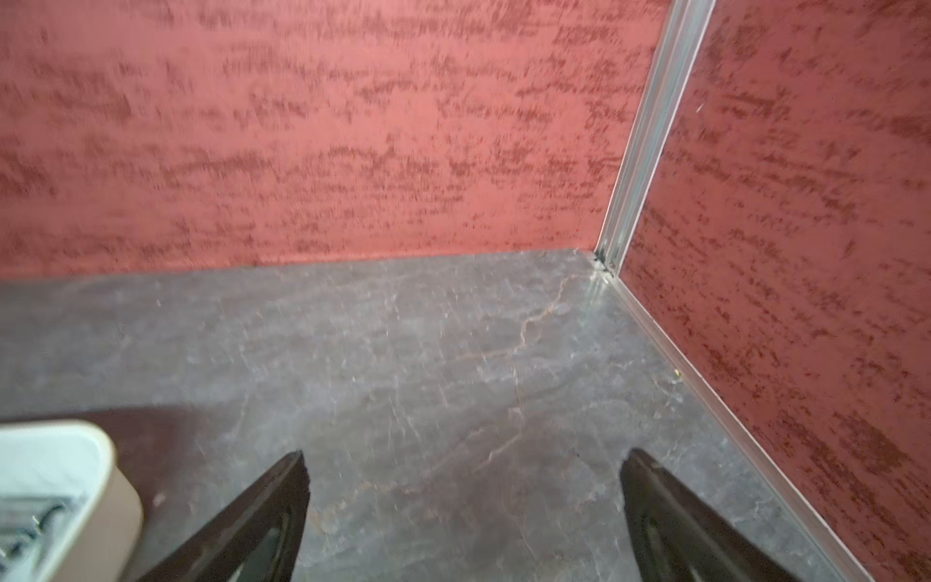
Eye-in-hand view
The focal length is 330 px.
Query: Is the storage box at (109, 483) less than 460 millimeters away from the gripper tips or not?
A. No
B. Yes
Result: B. Yes
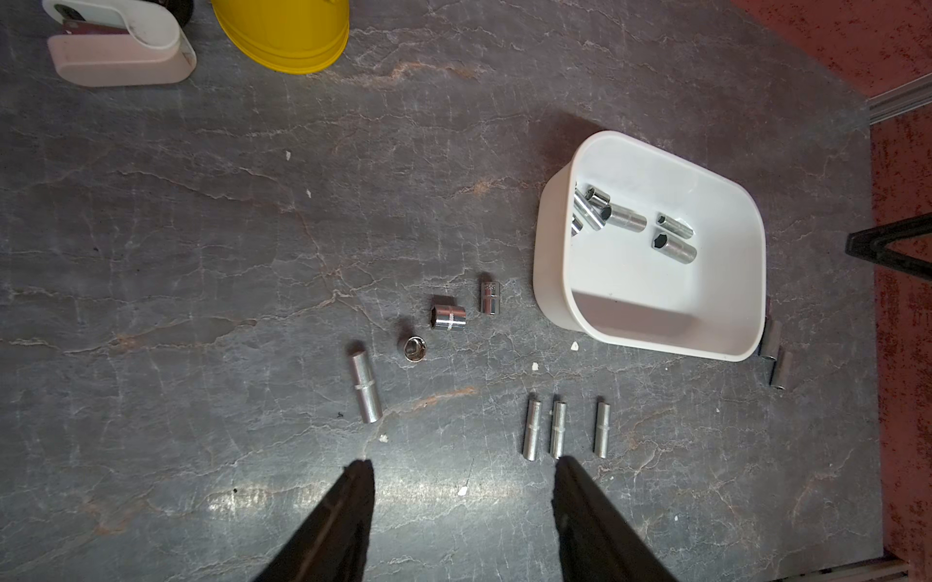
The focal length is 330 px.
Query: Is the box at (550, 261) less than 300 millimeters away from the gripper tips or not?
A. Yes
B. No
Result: A. Yes
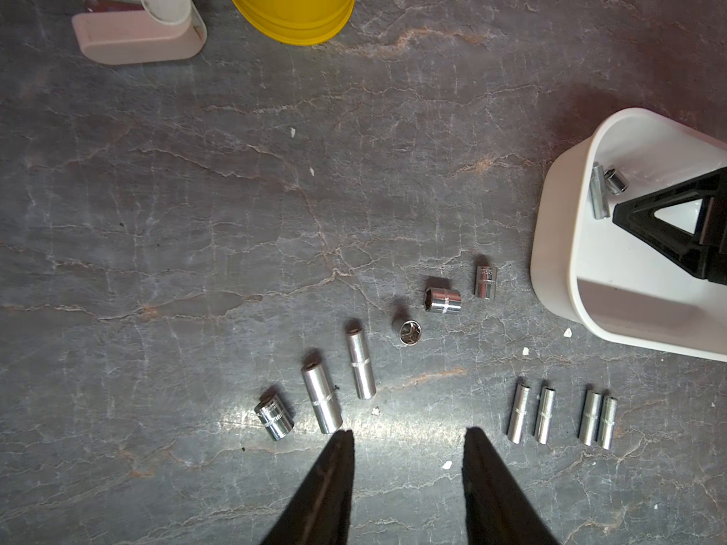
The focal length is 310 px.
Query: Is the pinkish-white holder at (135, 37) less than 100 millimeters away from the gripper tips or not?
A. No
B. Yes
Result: A. No
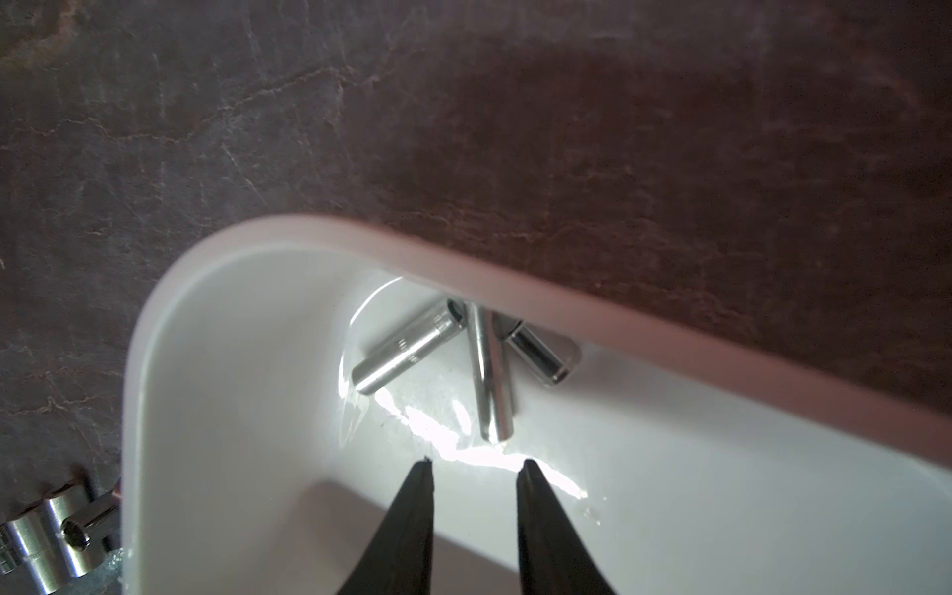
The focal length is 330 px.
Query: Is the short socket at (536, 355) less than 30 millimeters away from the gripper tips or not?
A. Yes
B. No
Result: B. No
